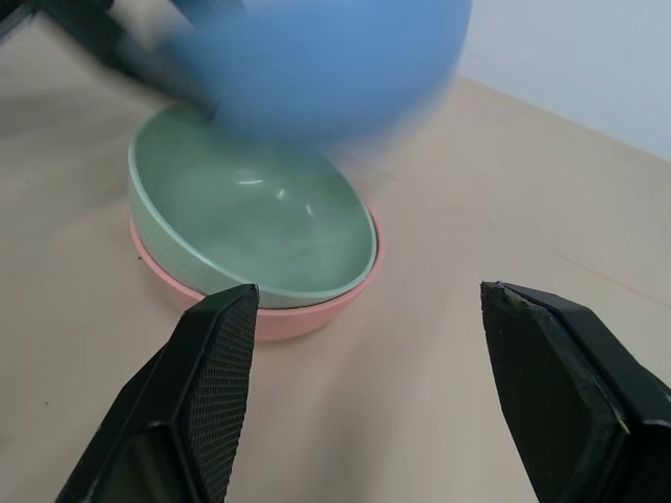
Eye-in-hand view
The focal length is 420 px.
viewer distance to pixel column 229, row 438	76 mm.
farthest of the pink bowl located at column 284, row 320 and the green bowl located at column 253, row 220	The green bowl.
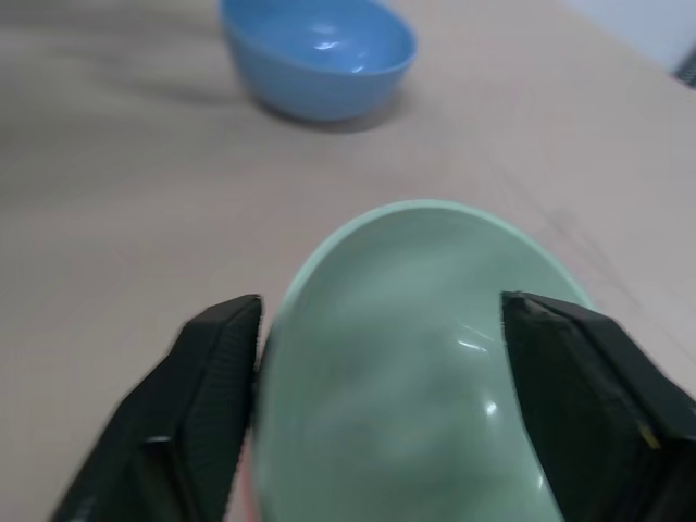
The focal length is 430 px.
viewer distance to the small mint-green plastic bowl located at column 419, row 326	136 mm.
